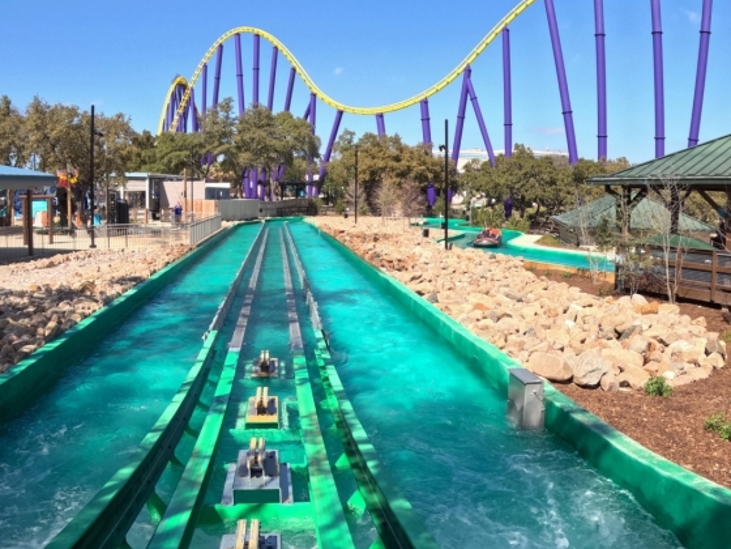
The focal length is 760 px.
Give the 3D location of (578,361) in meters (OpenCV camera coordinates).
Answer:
(2.64, 1.09, 9.76)

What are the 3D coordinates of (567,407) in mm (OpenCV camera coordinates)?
(2069, 1375, 8068)

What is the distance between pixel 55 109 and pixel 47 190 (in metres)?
15.8

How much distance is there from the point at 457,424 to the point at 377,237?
27.8 metres

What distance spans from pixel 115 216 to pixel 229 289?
18388mm

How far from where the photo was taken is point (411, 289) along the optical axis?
17.9m

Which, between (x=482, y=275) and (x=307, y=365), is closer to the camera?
(x=307, y=365)

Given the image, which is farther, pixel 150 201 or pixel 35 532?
pixel 150 201

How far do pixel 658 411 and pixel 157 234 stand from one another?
2516 cm

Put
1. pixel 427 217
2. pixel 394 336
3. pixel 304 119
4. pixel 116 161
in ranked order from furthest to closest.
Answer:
pixel 304 119
pixel 427 217
pixel 116 161
pixel 394 336

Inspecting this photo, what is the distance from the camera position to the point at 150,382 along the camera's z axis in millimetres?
10192

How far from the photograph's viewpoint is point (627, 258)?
16.0 meters

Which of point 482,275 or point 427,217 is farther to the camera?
point 427,217

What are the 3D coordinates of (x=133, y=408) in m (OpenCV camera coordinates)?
(-2.81, 1.62, 9.02)

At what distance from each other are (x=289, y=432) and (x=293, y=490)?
1512mm

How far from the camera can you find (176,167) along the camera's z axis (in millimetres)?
62702

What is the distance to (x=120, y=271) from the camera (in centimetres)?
1876

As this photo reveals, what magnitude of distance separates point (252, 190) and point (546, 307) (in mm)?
63454

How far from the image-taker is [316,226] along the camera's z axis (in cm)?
4665

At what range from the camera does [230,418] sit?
335 inches

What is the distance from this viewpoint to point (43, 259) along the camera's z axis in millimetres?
21219

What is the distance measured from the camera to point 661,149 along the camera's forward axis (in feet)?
162

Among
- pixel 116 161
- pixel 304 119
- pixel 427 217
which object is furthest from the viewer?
pixel 304 119
